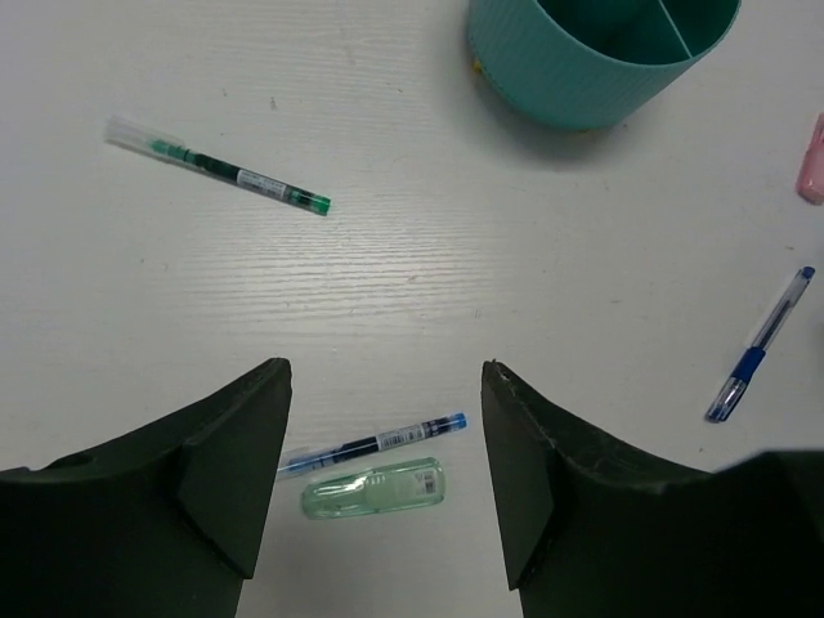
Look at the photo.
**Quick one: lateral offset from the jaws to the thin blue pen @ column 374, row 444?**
Left by 1.2 cm

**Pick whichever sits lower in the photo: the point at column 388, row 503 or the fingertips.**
The point at column 388, row 503

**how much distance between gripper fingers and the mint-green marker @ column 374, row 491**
18.0 cm

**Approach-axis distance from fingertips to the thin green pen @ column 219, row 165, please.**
18.4 cm

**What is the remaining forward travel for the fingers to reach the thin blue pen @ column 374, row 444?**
5.1 cm

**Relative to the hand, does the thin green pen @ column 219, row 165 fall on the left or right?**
Left

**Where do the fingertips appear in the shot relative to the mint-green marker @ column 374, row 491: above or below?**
Above

